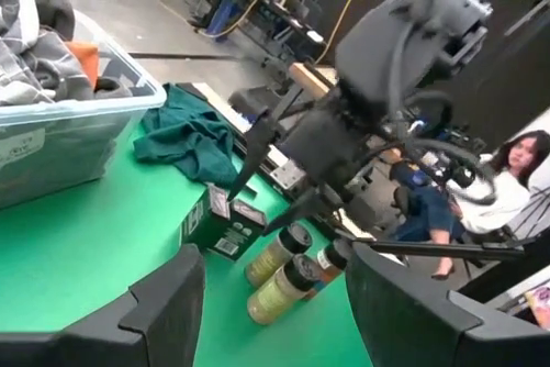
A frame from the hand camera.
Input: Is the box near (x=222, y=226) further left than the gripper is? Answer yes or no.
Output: yes
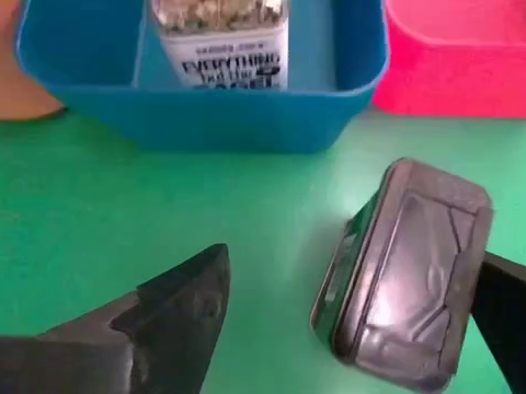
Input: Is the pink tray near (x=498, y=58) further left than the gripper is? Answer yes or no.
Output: no
